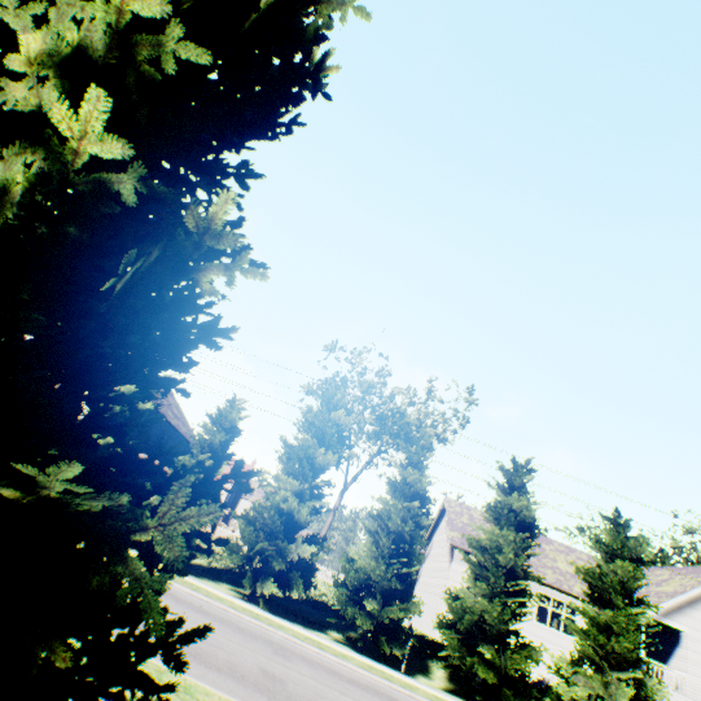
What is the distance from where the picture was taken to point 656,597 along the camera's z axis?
2525 cm

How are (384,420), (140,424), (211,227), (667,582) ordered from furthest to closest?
(384,420), (667,582), (140,424), (211,227)

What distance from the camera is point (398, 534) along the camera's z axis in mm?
20670

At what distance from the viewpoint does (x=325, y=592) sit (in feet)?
91.9

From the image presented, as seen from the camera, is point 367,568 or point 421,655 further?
point 421,655

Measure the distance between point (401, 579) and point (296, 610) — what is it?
242 inches

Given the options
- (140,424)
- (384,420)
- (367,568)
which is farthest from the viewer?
(384,420)

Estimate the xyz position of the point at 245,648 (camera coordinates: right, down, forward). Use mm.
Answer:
(-2885, 8192, 11098)

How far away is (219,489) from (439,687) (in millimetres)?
22070

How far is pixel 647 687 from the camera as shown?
17.5m

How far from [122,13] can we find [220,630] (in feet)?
46.3

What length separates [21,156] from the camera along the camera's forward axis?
2111 mm

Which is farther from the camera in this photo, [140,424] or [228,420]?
[228,420]

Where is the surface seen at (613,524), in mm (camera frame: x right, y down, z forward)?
(13962, 9293, 22070)

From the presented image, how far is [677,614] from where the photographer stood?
24.6 metres

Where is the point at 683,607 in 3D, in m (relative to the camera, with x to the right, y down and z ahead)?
(19.95, 15.46, 24.85)

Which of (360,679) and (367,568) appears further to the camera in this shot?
(367,568)

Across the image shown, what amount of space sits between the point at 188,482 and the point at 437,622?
45.9 ft

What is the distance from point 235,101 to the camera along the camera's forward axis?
13.8 ft

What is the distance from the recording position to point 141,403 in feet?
74.0

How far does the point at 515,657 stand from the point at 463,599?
2914 millimetres

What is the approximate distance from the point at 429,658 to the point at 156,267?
83.4 ft

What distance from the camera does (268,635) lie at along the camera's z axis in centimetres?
1406
